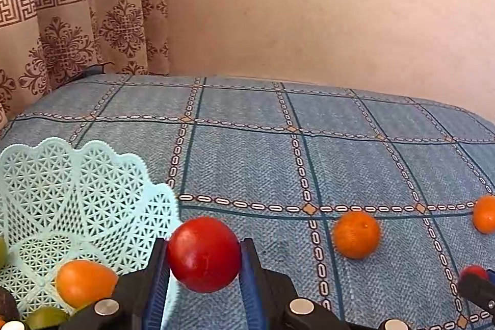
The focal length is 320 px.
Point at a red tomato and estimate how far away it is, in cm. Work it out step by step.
Pixel: (203, 249)
Opposite edges: (177, 227), (231, 281)
Size in pixels = √((231 − 177)² + (281 − 227)²) = 76 px
Real size ≈ 2.8 cm
Distance = focal length × real size ÷ size in pixels = 320 × 2.8 ÷ 76 = 11.8 cm
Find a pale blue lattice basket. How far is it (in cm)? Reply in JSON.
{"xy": [58, 202], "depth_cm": 25.0}
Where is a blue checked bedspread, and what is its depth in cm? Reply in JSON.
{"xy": [274, 159], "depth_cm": 32.4}
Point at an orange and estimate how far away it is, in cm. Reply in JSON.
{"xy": [356, 232], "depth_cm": 21.6}
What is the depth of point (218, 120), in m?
0.38
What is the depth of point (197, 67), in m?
1.11
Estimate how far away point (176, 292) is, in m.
0.16
